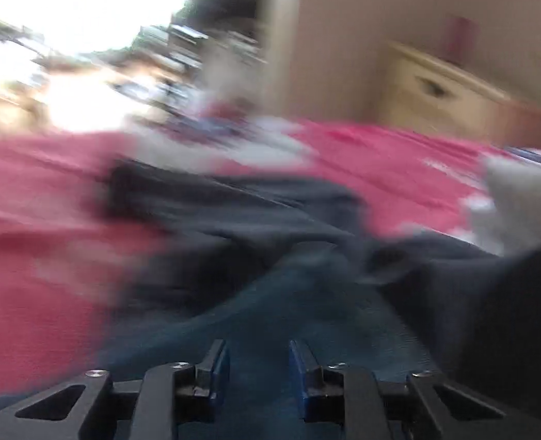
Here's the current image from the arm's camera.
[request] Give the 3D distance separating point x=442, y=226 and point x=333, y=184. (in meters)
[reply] 0.104 m
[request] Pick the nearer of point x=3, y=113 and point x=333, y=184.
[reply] Point x=333, y=184
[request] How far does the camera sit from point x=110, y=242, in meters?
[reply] 0.253 m
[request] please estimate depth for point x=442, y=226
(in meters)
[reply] 0.317 m
